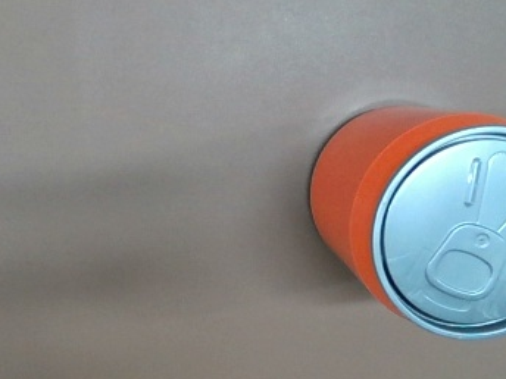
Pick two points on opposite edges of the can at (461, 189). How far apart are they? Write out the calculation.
Actual span ≈ 16.5 cm
Edge pixels: (397, 314), (499, 118)
Span in pixels = √((499 − 397)² + (314 − 118)²) = 221 px
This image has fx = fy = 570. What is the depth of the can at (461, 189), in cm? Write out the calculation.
Distance = focal length × actual span ÷ span in pixels = 570 × 16.5 ÷ 221 = 42.6 cm
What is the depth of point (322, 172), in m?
0.576
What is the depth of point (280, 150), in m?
0.616
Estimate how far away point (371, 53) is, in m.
0.594
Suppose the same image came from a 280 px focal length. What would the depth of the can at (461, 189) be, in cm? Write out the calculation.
Distance = focal length × actual span ÷ span in pixels = 280 × 16.5 ÷ 221 = 20.9 cm
